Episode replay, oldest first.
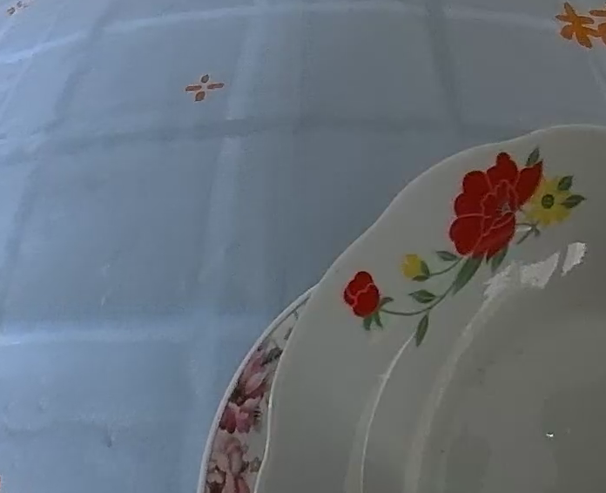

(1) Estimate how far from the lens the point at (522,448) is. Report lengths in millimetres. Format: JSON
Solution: {"value_mm": 120}
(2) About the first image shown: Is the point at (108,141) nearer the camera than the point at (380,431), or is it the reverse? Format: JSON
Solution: {"value": "point at (380,431)"}
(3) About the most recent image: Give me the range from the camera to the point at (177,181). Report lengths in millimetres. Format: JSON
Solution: {"value_mm": 242}
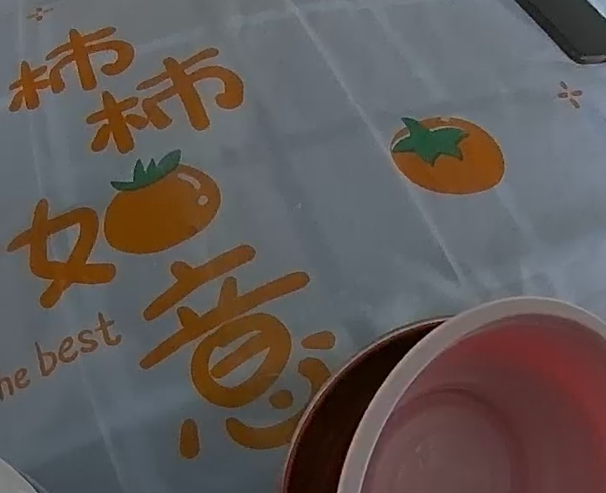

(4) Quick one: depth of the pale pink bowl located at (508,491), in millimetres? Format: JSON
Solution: {"value_mm": 163}
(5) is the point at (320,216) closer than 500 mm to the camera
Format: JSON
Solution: {"value": true}
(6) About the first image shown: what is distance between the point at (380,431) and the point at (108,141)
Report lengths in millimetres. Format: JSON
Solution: {"value_mm": 215}
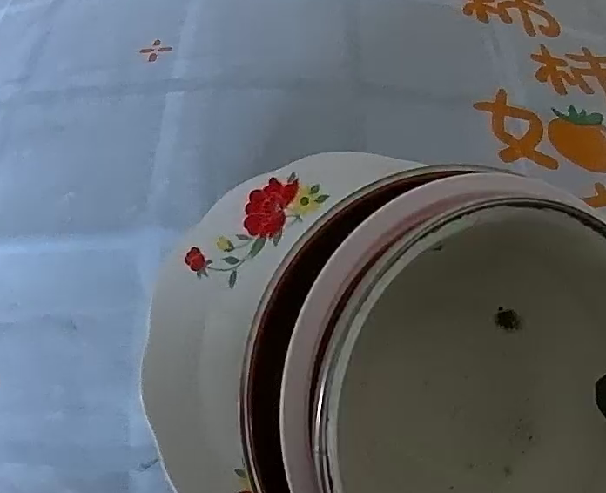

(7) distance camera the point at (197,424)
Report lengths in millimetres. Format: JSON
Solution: {"value_mm": 185}
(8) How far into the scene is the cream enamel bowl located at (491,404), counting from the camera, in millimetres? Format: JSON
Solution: {"value_mm": 151}
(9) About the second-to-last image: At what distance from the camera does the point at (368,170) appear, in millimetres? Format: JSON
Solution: {"value_mm": 267}
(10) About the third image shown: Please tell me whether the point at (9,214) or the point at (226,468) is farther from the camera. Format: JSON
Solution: {"value": "point at (9,214)"}
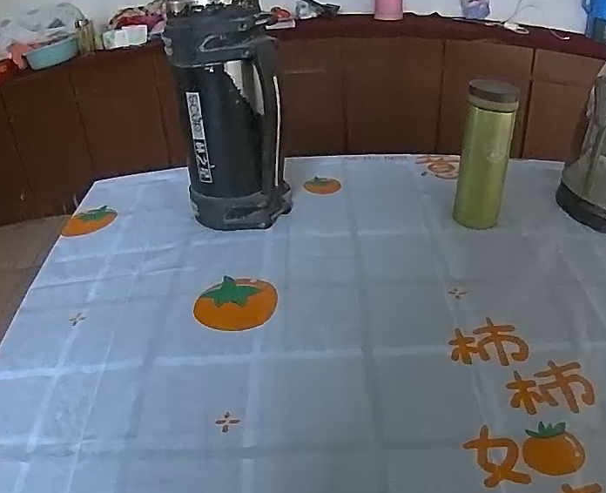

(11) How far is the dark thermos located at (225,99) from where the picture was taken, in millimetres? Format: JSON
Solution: {"value_mm": 602}
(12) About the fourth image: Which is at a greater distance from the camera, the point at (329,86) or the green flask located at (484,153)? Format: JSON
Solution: {"value": "point at (329,86)"}
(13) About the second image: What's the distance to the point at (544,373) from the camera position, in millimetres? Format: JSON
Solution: {"value_mm": 157}
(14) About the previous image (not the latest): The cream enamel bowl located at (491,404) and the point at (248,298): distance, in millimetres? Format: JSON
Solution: {"value_mm": 110}
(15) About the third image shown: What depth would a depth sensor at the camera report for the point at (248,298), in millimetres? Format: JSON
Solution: {"value_mm": 221}
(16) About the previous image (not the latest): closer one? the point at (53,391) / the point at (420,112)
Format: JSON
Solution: {"value": "point at (53,391)"}
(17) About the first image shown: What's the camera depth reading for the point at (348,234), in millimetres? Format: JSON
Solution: {"value_mm": 218}
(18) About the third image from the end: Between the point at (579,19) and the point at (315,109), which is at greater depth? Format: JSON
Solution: {"value": "point at (579,19)"}
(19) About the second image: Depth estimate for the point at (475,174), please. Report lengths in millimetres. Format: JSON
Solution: {"value_mm": 273}
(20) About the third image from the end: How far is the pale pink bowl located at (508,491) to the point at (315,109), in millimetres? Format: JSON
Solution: {"value_mm": 211}
